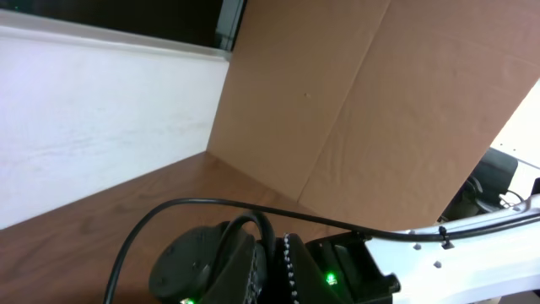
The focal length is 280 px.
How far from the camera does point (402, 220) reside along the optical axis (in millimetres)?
875

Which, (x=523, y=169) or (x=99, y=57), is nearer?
(x=99, y=57)

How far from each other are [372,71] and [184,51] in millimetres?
533

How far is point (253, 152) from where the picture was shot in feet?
3.312

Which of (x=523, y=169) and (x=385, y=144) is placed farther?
(x=523, y=169)

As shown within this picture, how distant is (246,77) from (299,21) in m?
0.247

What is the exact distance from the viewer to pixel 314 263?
7.1cm

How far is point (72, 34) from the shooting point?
47.5cm

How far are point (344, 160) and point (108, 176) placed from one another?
0.681m

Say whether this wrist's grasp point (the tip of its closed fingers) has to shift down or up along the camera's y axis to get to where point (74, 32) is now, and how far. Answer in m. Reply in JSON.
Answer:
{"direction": "up", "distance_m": 0.248}

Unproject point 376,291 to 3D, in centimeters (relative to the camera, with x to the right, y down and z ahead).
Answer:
(7.1, 9.4, 18.4)

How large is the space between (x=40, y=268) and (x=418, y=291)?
1.913ft

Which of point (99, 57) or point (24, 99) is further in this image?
point (99, 57)

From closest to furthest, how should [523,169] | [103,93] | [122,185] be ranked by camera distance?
[103,93]
[122,185]
[523,169]

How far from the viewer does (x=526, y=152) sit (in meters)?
3.513

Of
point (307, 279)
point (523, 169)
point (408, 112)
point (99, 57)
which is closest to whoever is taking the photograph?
point (307, 279)

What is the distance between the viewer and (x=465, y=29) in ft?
2.293

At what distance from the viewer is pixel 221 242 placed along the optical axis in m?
0.173

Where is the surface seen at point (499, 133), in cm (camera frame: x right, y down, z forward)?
(60.7, -5.0, 72.5)

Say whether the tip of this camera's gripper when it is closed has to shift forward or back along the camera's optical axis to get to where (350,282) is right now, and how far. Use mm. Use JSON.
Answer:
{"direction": "forward", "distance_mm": 98}

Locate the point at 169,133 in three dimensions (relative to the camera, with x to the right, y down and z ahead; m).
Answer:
(-0.311, -0.059, 0.828)

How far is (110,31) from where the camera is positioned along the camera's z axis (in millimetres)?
587

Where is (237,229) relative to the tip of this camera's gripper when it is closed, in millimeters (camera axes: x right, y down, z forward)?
(-21, 14, 77)

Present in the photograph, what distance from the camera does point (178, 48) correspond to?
72.5cm

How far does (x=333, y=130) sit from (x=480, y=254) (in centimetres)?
70.1

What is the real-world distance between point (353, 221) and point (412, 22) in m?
0.630

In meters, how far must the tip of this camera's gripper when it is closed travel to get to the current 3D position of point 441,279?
0.159
